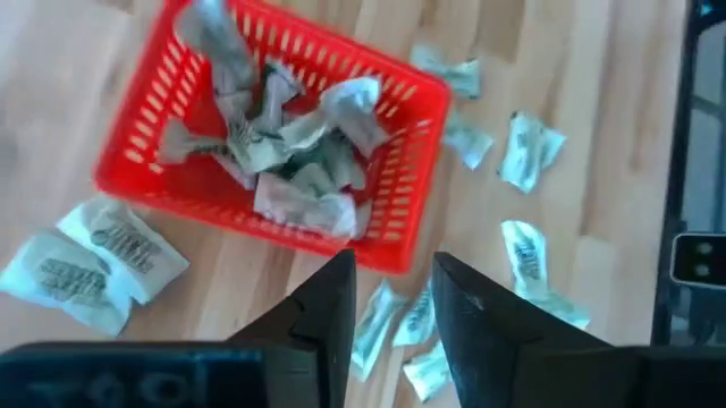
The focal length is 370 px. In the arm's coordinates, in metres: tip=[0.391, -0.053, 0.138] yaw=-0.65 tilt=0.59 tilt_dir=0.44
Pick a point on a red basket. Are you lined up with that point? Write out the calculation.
Red basket: at (193, 190)
Spot straight below the gripper: (321, 270)
Gap right in the image ≈ -0.078 m
Gap up in the image ≈ 0.046 m
Image right, in the arm's axes = (cos(yaw), sin(yaw)) = (cos(-0.65), sin(-0.65)) = (0.796, -0.605)
Image up, in the arm's axes = (-sin(yaw), cos(yaw)) = (0.605, 0.796)
Move = gap right × image right + gap up × image up = -0.078 × (0.796, -0.605) + 0.046 × (0.605, 0.796) = (-0.034, 0.084) m
Goal = tip + move = (0.391, -0.053) + (-0.034, 0.084) = (0.357, 0.031) m
Length of the move = √((-0.034)² + 0.084²) = 0.091 m
Lined up (within 0.02 m)? 0.091 ≥ 0.02, so no
